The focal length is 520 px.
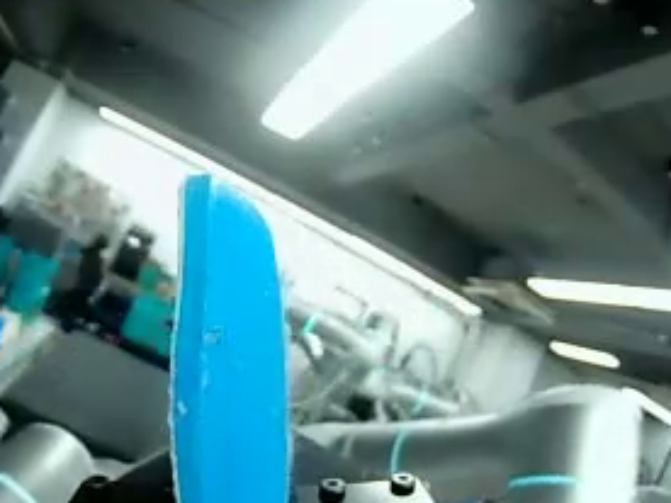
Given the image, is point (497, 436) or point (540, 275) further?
point (540, 275)

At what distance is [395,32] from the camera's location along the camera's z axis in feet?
6.473

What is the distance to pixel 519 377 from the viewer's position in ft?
17.258

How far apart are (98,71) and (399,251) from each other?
311.0 centimetres

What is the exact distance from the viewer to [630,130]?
2.704 meters

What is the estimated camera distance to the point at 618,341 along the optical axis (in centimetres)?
489.9

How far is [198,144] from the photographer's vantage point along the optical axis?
4128 millimetres

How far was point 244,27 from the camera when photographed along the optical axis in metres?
3.225

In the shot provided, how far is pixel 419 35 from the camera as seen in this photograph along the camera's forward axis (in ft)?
6.327

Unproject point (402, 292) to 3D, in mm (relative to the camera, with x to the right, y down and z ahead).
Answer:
(647, 393, 4913)

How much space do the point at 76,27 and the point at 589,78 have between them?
4084mm

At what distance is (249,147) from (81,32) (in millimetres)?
1875

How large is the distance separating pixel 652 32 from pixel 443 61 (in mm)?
1331

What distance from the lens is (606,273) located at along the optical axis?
12.936ft

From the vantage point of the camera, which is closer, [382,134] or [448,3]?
[448,3]

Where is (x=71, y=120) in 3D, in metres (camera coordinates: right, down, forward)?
(-2.230, -1.148, 3.896)

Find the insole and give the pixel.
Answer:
(232, 460)

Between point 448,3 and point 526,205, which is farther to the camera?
point 526,205
